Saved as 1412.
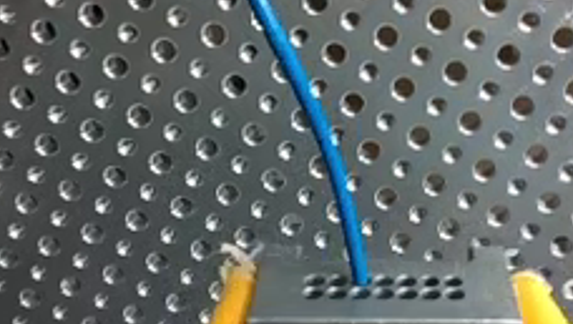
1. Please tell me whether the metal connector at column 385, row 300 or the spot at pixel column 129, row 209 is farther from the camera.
The spot at pixel column 129, row 209, I'd say.
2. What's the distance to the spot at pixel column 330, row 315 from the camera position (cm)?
I'd estimate 12.1 cm.
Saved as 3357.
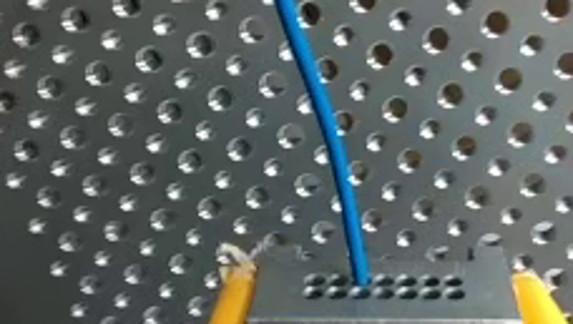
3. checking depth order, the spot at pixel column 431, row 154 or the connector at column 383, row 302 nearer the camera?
The connector at column 383, row 302 is closest.
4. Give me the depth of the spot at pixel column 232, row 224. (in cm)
It's roughly 29.5 cm from the lens.
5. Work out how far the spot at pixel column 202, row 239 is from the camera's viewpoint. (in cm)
It's about 30.0 cm away.
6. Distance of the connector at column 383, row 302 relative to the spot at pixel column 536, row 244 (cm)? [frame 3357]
Looks like 16.7 cm.
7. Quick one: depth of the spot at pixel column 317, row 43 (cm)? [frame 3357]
Its depth is about 26.2 cm.
